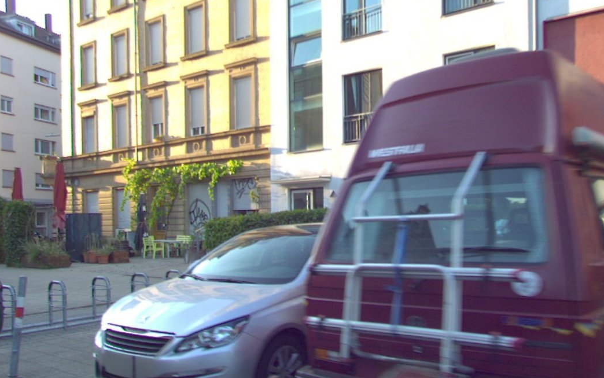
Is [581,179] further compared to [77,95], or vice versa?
[77,95]

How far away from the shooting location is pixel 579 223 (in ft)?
8.79

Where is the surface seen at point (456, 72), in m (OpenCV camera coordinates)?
(0.95, -0.69, 3.54)

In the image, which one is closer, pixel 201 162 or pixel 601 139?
pixel 601 139

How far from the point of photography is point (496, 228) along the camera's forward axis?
2767mm

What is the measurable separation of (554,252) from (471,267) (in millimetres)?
455

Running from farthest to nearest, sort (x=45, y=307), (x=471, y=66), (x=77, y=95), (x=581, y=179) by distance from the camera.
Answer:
(x=77, y=95)
(x=45, y=307)
(x=471, y=66)
(x=581, y=179)

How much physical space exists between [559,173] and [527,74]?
0.66 m

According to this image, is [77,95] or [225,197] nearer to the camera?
[225,197]

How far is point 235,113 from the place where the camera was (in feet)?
79.6

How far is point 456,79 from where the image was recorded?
3.49m

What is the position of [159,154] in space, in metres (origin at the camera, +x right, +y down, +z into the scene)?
(-6.59, -1.55, 27.37)

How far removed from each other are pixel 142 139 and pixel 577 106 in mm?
26866

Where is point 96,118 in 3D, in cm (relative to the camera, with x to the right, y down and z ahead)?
(-1063, -353, 3083)

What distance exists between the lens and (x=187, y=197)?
26.1m

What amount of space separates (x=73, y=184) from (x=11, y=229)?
38.0 ft

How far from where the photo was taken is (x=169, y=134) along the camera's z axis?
26833 millimetres

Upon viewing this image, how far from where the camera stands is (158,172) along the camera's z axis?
26.6 meters

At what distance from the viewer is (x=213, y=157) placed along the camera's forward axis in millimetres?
24403

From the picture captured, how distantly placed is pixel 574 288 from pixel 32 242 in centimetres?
2119

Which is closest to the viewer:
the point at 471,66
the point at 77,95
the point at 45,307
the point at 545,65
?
the point at 545,65

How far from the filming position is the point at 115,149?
2972cm

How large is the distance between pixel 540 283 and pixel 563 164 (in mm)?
642
